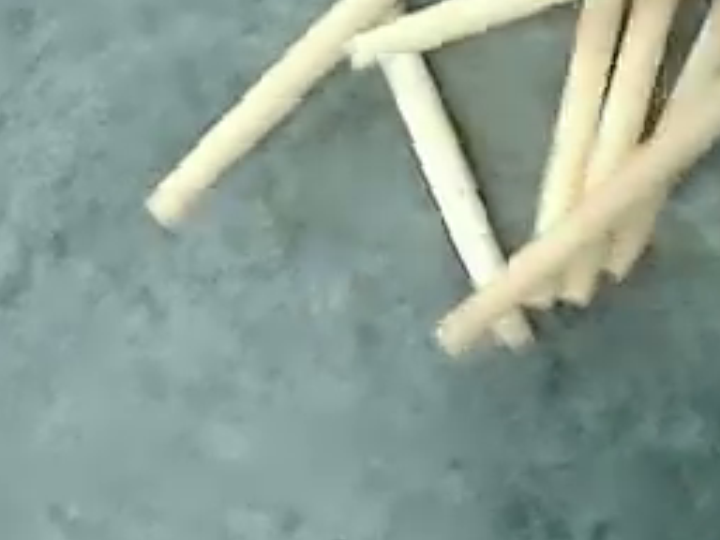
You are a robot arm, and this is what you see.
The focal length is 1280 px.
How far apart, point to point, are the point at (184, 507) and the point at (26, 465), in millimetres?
Close to 25 millimeters.
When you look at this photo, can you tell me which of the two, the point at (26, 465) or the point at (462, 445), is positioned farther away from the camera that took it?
I think the point at (26, 465).
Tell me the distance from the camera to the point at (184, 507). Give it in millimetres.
Around 162 millimeters.
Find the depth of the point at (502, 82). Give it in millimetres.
Somewhere near 158 millimeters.
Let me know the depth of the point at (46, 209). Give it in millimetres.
That's 182 millimeters.
